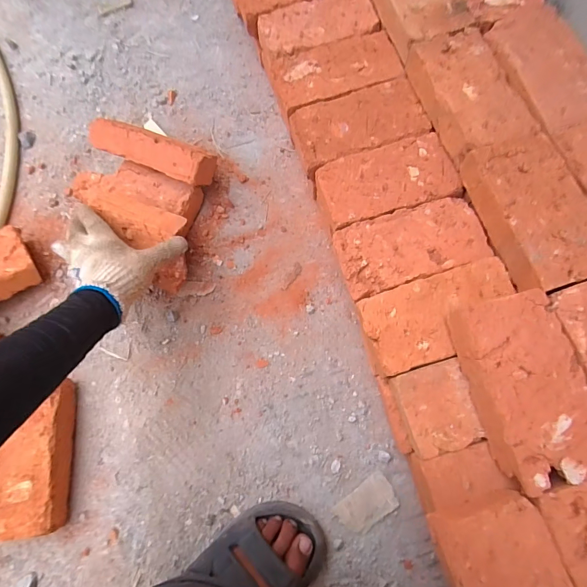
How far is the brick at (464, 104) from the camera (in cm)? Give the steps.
Opposite edges: (440, 36), (497, 145)
Actual size ≈ 17.7 cm
Size in the image = sqrt((497 - 440)^2 + (145 - 36)^2) = 123 px
Focal length ≈ 370 px
Depth = focal length * actual size / size in the image = 370 * 17.7 / 123 = 53.2 cm
